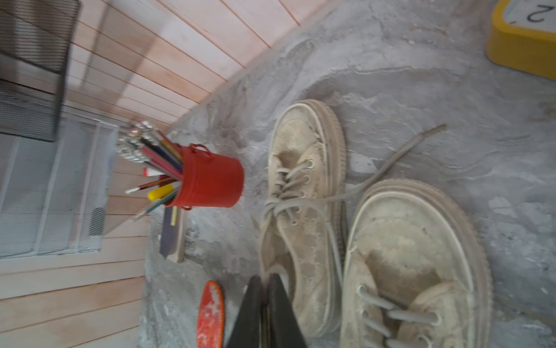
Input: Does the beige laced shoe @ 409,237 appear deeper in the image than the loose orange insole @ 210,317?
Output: No.
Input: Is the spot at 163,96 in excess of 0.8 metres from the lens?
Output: No.
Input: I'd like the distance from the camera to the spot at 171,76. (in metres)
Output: 0.494 metres.
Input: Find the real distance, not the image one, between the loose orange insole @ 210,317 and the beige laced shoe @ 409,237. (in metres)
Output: 0.370 metres.
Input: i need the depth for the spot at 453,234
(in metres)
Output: 0.154 metres.
